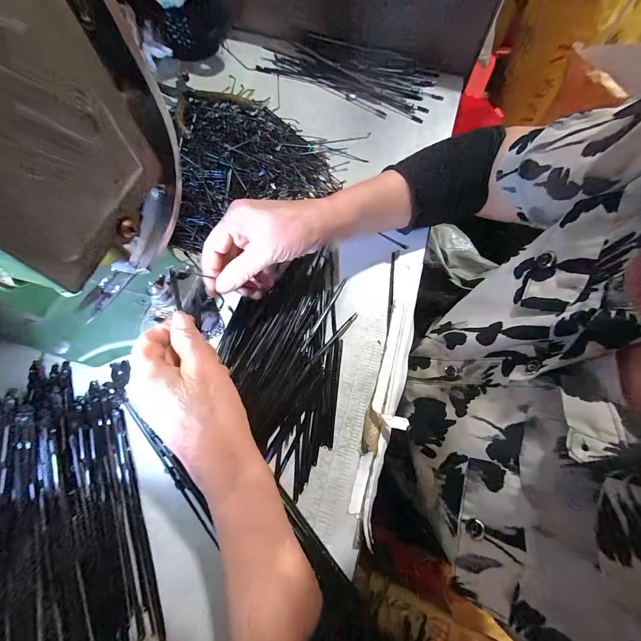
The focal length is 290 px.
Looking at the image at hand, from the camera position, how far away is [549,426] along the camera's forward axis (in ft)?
0.599

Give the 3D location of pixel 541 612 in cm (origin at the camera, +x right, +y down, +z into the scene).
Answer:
(10.9, 14.4, 14.2)

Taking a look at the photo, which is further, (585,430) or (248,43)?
(248,43)

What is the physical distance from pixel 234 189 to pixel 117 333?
204mm

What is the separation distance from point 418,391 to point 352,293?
122 mm

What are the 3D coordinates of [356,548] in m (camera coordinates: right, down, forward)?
(0.029, 0.180, 0.228)

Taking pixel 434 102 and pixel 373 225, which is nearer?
pixel 373 225

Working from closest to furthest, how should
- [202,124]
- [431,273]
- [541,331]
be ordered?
[541,331]
[202,124]
[431,273]

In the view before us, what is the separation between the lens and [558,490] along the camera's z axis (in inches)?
6.42

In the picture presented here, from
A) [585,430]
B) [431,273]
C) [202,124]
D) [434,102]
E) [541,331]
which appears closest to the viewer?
[585,430]

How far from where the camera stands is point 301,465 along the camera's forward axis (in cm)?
25.0

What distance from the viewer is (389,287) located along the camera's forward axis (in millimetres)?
314

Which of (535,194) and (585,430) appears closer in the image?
(585,430)

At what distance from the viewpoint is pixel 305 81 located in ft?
1.430

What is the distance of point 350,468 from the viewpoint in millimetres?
250

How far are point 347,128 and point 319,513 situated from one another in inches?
17.93

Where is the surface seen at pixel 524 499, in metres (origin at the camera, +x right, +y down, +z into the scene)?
(0.123, 0.108, 0.174)

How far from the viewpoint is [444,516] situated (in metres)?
0.216

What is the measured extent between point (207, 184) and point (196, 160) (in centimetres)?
3.2

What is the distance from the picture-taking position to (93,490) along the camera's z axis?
0.238m

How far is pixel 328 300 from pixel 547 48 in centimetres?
154.8

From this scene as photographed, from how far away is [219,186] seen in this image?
0.345 m

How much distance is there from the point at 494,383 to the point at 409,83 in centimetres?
44.9
